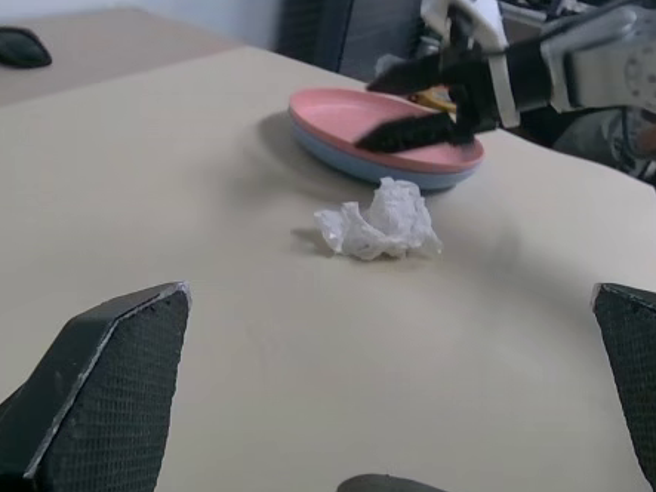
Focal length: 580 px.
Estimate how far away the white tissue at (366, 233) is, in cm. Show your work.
True size ≈ 7.2 cm
Opposite edges: (331, 248), (427, 209)
Apparent size = √((427 - 331)² + (248 - 209)²) = 104 px
Distance = focal length × true size / apparent size = 580 × 7.2 / 104 = 40.2 cm
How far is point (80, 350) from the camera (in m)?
0.071
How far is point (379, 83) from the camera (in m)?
0.457
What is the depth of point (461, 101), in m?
0.422
